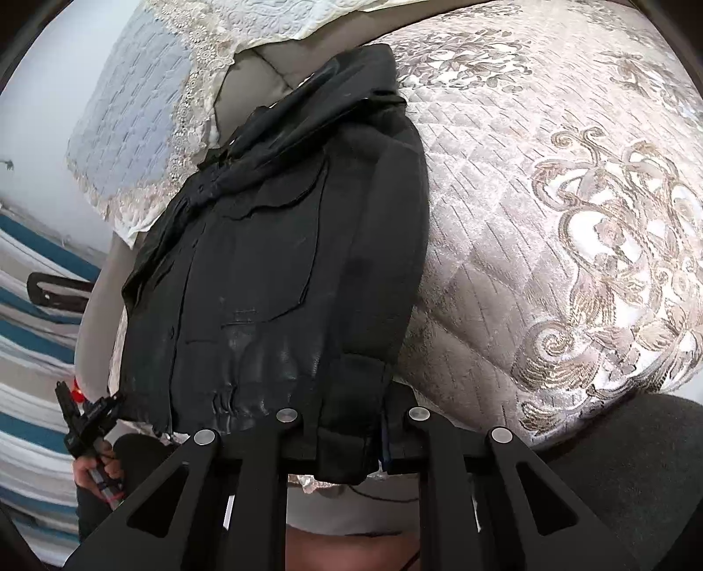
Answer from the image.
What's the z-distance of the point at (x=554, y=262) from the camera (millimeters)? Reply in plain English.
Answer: 91 millimetres.
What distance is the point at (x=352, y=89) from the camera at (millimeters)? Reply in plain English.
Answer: Roughly 178 millimetres.
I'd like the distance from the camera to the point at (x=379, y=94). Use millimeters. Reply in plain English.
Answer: It's 167 millimetres away.
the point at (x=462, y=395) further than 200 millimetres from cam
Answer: No
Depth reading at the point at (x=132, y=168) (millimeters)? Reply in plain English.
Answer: The point at (x=132, y=168) sits about 509 millimetres away.
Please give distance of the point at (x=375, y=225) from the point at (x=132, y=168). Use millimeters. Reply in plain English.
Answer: Best guess: 789 millimetres.
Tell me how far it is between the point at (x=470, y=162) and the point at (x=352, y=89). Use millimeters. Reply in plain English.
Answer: Estimated: 124 millimetres.
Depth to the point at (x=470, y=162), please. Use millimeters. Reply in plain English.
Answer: 133 millimetres.
